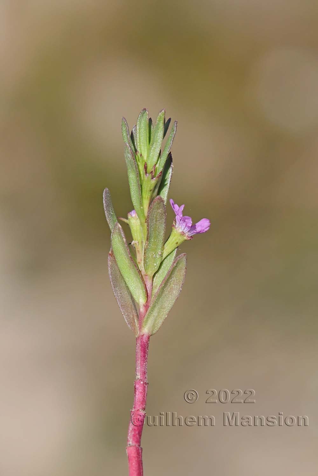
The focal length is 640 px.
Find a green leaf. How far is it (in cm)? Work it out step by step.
Position in the image: (122, 294)
Edge pixels: (109, 252), (137, 334)
Apparent size = sqrt((137 - 109)^2 + (334 - 252)^2) = 87 px
Physical size ≈ 1.1 cm
Depth = focal length * physical size / apparent size = 640 * 1.1 / 87 = 8.1 cm
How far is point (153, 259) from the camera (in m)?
0.083
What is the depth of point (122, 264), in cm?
8.4
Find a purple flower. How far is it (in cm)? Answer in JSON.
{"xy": [188, 221], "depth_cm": 8.8}
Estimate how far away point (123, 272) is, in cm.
8.4
